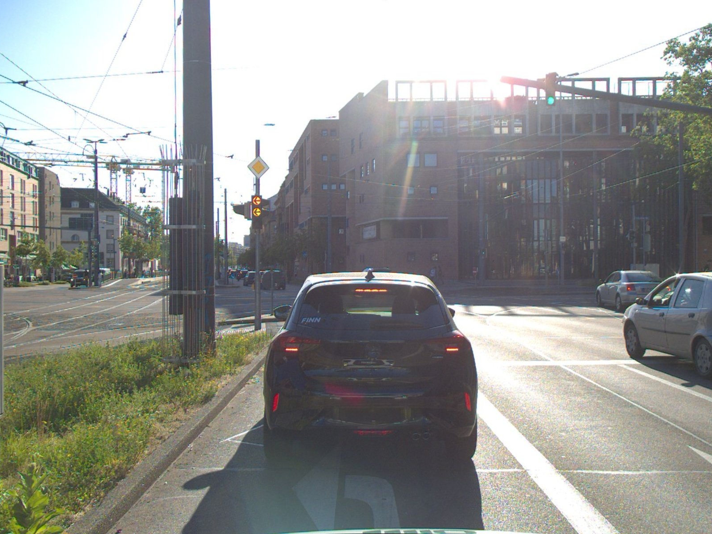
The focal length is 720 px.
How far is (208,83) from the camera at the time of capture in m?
10.9

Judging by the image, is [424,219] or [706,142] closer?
[706,142]

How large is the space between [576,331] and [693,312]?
22.3ft

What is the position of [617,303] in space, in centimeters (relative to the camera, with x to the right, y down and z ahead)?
(991, 130, 2688)

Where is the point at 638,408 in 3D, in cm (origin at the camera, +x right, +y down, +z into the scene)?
(315, 151, 791)

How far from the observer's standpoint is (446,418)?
5.19 m

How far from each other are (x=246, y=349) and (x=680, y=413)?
6.21 meters

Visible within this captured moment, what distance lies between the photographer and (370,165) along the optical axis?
7960 centimetres

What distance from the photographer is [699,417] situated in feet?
24.3

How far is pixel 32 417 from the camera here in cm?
681

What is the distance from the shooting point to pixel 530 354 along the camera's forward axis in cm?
1273

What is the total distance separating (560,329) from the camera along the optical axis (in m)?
17.9

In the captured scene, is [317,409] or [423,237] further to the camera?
[423,237]

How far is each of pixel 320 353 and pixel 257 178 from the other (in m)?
13.4

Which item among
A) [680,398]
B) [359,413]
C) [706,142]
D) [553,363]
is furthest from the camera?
[706,142]

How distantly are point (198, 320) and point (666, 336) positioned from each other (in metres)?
7.33

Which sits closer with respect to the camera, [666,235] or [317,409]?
[317,409]

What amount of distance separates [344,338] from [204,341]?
18.6ft

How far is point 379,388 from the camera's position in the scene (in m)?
5.24

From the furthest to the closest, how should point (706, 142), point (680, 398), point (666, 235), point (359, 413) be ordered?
1. point (666, 235)
2. point (706, 142)
3. point (680, 398)
4. point (359, 413)

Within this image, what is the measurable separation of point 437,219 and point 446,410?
70.8 metres

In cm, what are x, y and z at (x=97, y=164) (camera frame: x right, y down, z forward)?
(-1003, -379, 2830)

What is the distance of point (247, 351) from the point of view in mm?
11616
